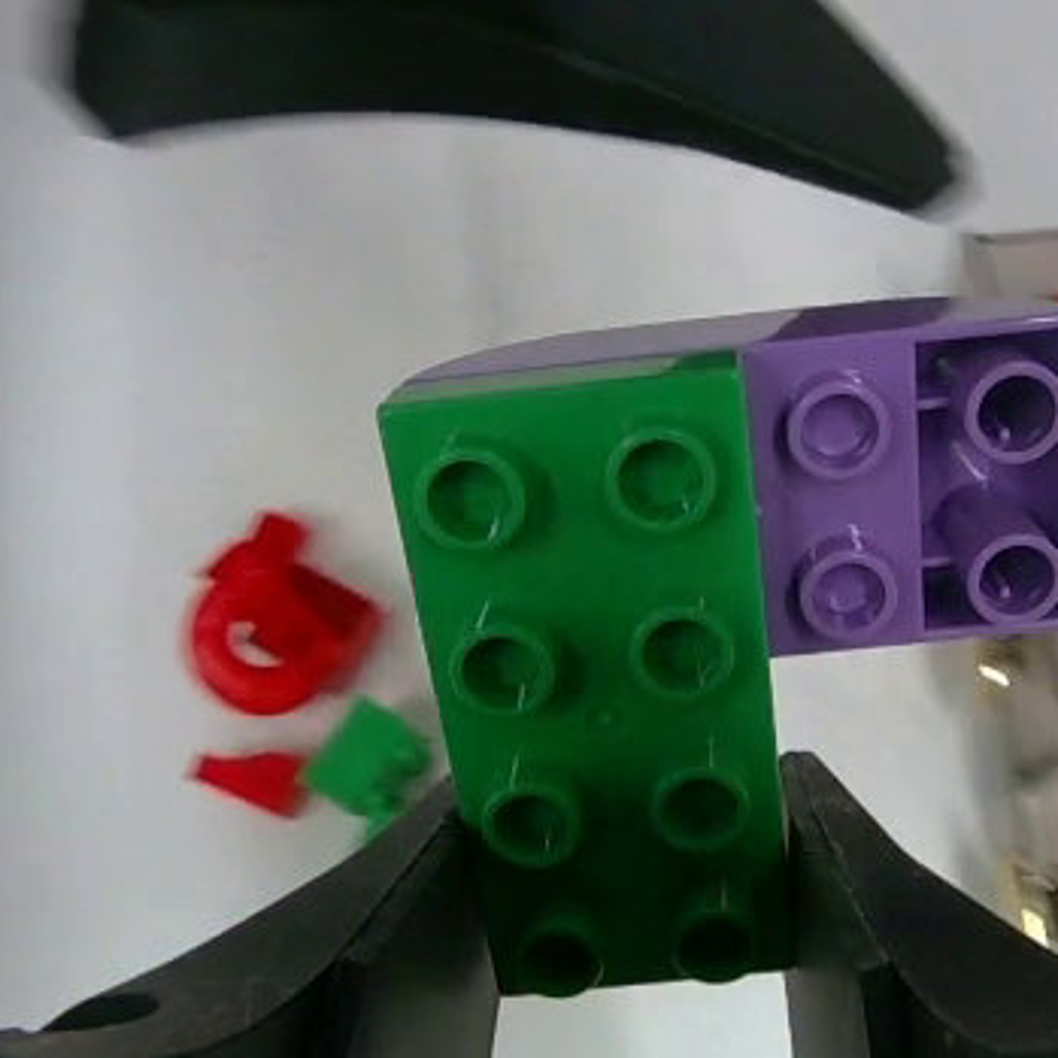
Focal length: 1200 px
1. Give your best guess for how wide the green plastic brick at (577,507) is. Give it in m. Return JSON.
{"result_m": 0.031}
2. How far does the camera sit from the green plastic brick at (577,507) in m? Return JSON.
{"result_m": 0.105}
